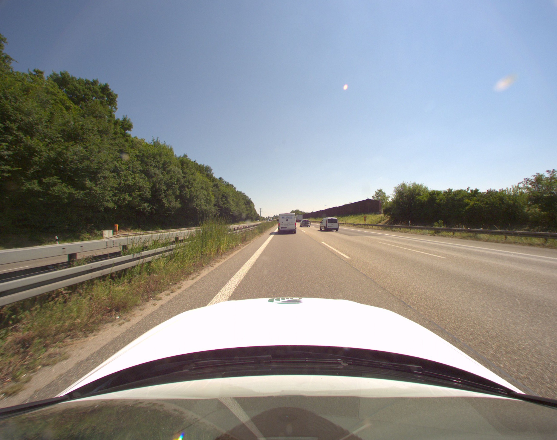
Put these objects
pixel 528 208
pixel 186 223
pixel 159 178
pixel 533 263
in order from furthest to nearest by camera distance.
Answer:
1. pixel 186 223
2. pixel 159 178
3. pixel 528 208
4. pixel 533 263

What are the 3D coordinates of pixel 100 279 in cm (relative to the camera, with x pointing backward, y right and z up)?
(-440, -383, -127)

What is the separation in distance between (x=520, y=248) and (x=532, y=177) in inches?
320

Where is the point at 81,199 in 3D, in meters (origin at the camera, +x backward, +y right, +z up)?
(-23.74, -22.90, 2.21)

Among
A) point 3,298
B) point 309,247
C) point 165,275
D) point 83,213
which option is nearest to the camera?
point 3,298

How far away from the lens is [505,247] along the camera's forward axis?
10764 millimetres

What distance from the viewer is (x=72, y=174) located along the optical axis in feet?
72.9

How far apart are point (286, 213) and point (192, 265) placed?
15118 millimetres

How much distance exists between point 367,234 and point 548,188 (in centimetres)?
1204

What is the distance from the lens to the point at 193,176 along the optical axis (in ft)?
157

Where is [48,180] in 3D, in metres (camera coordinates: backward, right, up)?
(-19.98, -22.43, 3.65)

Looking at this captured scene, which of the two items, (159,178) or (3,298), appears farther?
(159,178)

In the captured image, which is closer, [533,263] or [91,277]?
[91,277]

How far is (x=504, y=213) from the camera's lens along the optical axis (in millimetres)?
16869

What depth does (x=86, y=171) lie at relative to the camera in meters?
24.0

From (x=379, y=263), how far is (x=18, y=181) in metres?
31.8

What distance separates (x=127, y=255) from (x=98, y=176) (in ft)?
91.3

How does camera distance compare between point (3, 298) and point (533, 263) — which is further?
point (533, 263)

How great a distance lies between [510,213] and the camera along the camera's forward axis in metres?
16.6

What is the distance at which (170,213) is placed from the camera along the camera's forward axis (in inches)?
1743

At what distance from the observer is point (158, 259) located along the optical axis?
6126 millimetres

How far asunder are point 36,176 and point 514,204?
43950 millimetres

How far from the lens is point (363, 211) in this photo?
184ft
